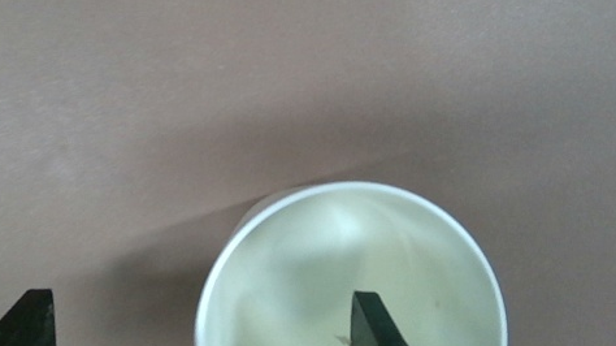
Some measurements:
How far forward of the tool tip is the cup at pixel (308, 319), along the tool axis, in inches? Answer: 1.4 in.
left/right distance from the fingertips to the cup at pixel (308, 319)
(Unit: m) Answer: Right 0.040 m.
